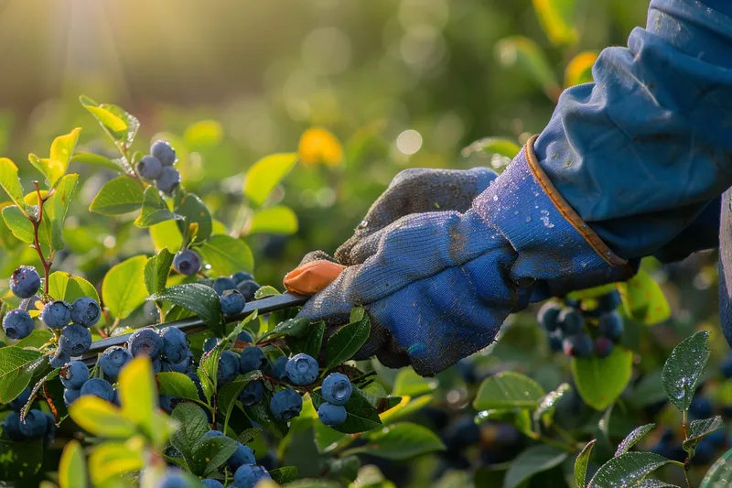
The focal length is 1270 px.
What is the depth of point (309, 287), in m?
0.598
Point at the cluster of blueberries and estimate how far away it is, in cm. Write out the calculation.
Position in the image: (578, 322)
Edges: (542, 326), (622, 324)
Size in pixels = √((622 - 542)² + (326 - 324)²) = 80 px
Actual size ≈ 4.4 cm
Distance from the camera = focal length × actual size / size in pixels = 1270 × 4.4 / 80 = 69.8 cm
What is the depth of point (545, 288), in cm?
66.4
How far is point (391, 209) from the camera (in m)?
0.647
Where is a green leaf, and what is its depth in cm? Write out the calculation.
Position in the image: (401, 441)
Edges: (350, 450), (441, 440)
Size in pixels = √((441 - 350)² + (450 - 440)²) = 92 px
Actual size ≈ 4.8 cm
Distance from the camera = focal length × actual size / size in pixels = 1270 × 4.8 / 92 = 66.3 cm
